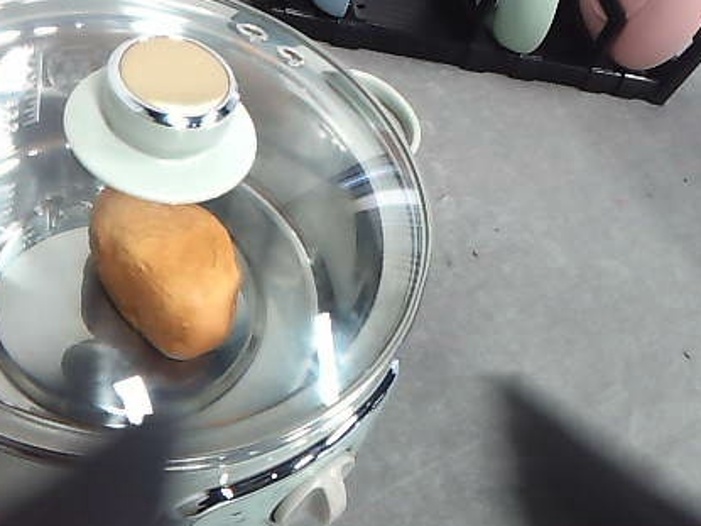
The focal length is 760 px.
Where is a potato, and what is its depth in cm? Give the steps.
Pixel: (164, 256)
Edge pixels: (96, 265), (238, 291)
Apparent size = sqrt((238 - 96)^2 + (291 - 265)^2) = 144 px
Real size: about 6.7 cm
Distance from the camera = focal length * real size / apparent size = 760 * 6.7 / 144 = 35.4 cm
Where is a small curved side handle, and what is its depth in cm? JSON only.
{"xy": [377, 87], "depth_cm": 42.4}
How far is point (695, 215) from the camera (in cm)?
65.6
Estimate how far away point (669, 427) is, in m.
0.506
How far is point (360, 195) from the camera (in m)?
0.379
